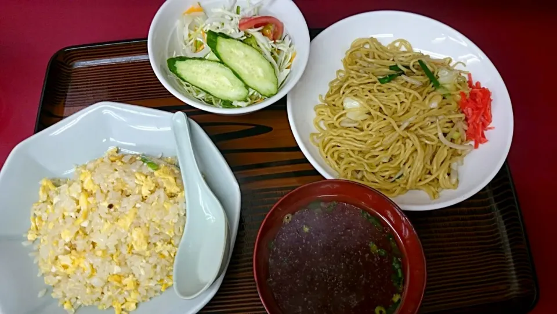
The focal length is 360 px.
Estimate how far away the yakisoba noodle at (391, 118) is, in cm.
34.0
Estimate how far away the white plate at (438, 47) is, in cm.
35.8
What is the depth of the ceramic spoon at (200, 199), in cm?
28.2
